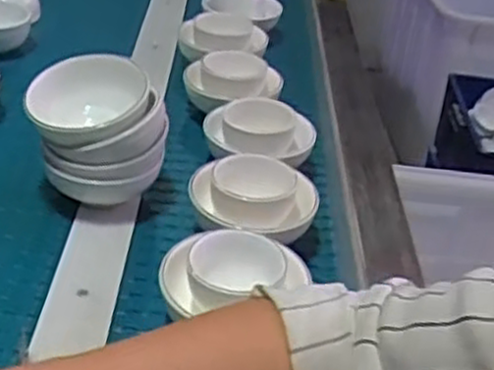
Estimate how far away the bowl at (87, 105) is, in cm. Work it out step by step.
Endpoints: (23, 100), (148, 100)
Physical size ≈ 11.6 cm
Size in pixels = 148 − 23 = 125 px
Focal length ≈ 760 px
Depth = focal length × physical size / size in pixels = 760 × 11.6 / 125 = 70.5 cm
